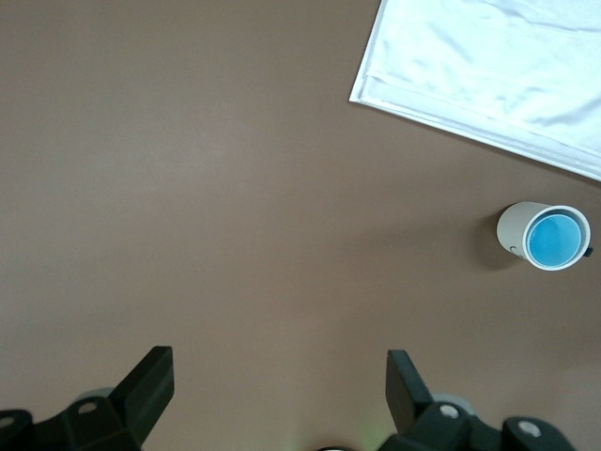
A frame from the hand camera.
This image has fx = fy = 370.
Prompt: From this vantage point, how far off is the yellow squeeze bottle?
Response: The camera can't see the yellow squeeze bottle from here.

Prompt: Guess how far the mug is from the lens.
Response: Somewhere near 55.2 cm.

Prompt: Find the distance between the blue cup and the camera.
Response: Close to 54.9 cm.

